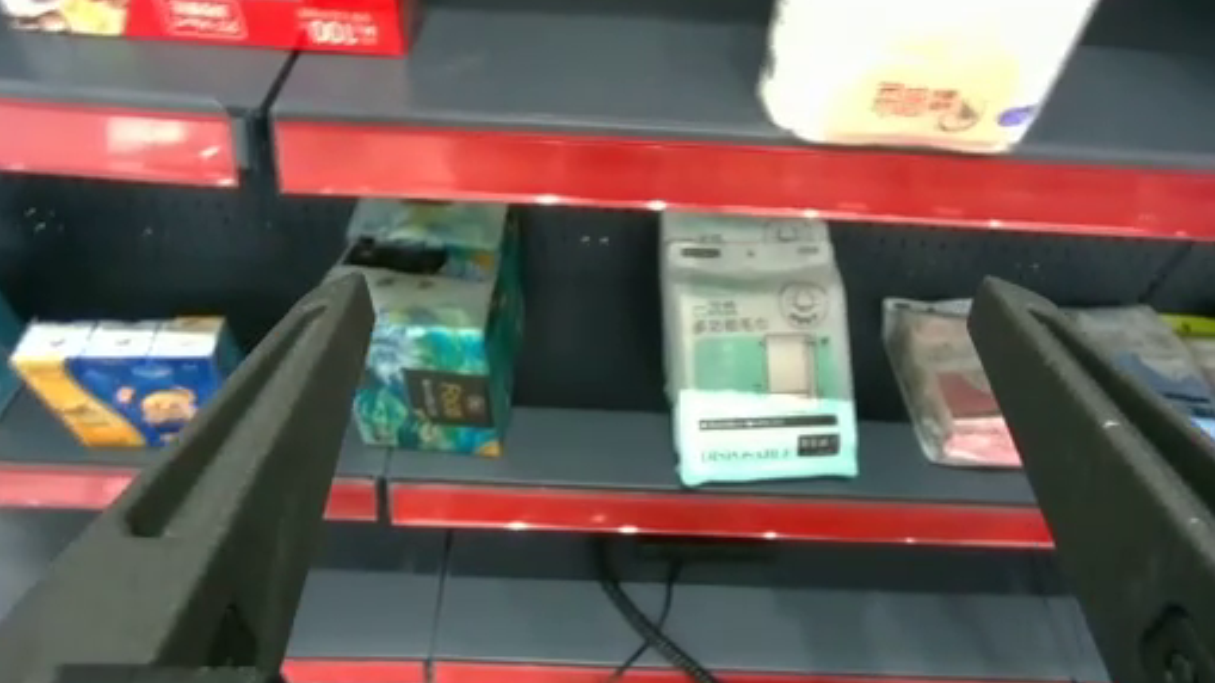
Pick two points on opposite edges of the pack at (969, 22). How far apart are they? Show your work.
Actual span ≈ 15.9 cm
Opposite edges: (769, 22), (1087, 22)
Span in pixels = 1087 - 769 = 318 px
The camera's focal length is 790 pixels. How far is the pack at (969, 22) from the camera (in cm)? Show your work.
Depth = focal length * actual span / span in pixels = 790 * 15.9 / 318 = 39.5 cm
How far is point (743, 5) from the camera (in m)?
0.547
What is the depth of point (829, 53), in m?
0.408
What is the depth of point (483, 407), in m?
0.662
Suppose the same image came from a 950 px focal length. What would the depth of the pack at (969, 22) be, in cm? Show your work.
Depth = focal length * actual span / span in pixels = 950 * 15.9 / 318 = 47.5 cm
